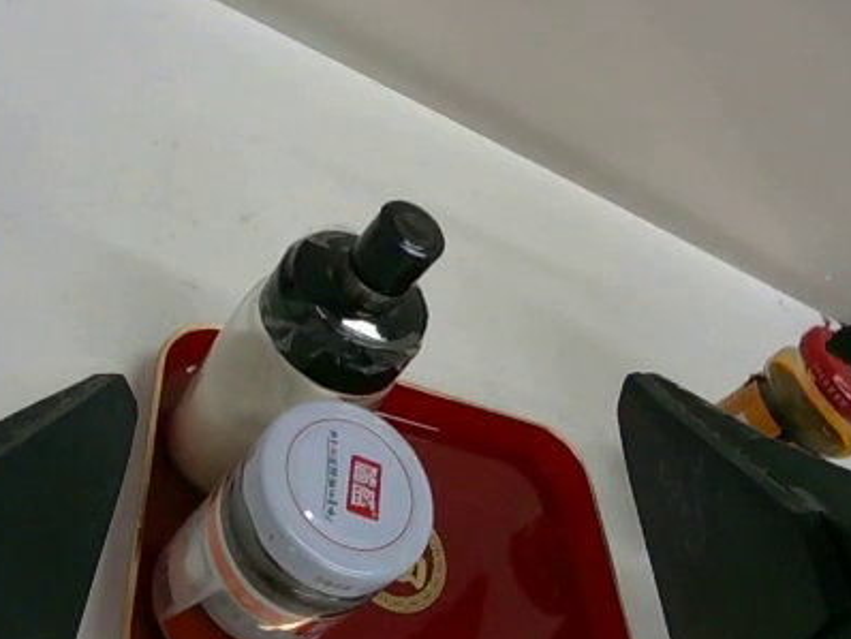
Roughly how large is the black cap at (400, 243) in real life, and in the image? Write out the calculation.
Actual span ≈ 3.1 cm
Endpoints: (368, 286), (426, 211)
Span in pixels = √((426 - 368)² + (286 - 211)²) = 95 px
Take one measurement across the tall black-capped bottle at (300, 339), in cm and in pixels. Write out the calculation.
Actual span ≈ 6.0 cm
Endpoints: (249, 293), (375, 406)
Span in pixels = √((375 - 249)² + (406 - 293)²) = 169 px
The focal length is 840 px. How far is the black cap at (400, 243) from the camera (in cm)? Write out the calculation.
Depth = focal length · actual span / span in pixels = 840 · 3.1 / 95 = 27.4 cm
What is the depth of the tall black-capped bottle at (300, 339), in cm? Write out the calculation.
Depth = focal length · actual span / span in pixels = 840 · 6.0 / 169 = 29.8 cm
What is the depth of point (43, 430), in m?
0.116
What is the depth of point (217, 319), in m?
0.400
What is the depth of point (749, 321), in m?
0.755
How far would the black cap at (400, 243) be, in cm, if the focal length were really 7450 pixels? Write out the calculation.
Depth = focal length · actual span / span in pixels = 7450 · 3.1 / 95 = 243.1 cm
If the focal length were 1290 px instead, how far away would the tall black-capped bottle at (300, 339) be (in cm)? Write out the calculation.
Depth = focal length · actual span / span in pixels = 1290 · 6.0 / 169 = 45.8 cm
